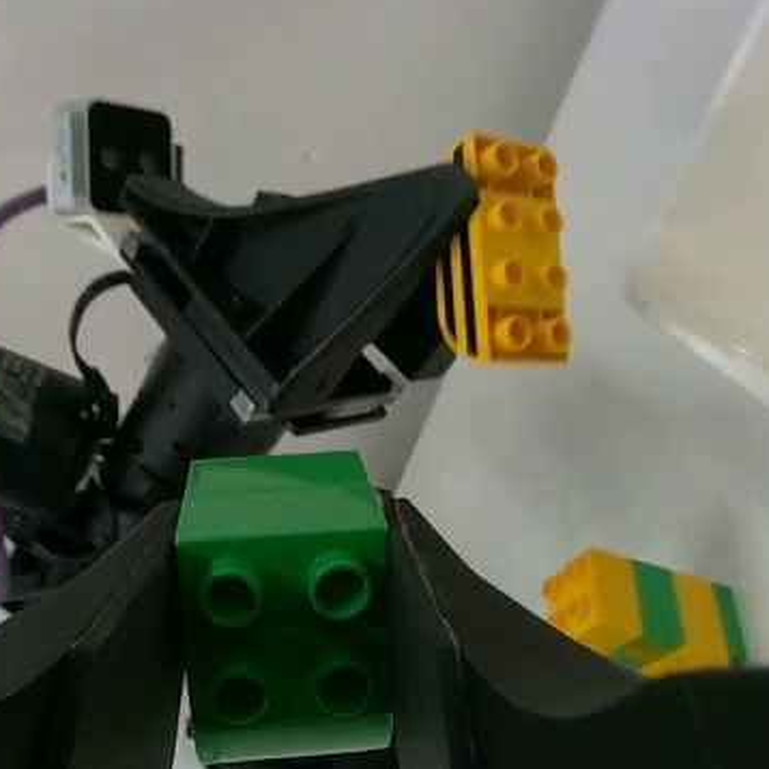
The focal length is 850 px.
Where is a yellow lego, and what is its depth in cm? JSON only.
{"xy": [499, 276], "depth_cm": 22.3}
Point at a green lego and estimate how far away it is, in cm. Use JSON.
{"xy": [280, 544], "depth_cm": 12.2}
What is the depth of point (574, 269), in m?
0.549
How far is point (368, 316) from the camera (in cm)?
24.0
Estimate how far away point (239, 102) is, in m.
0.691
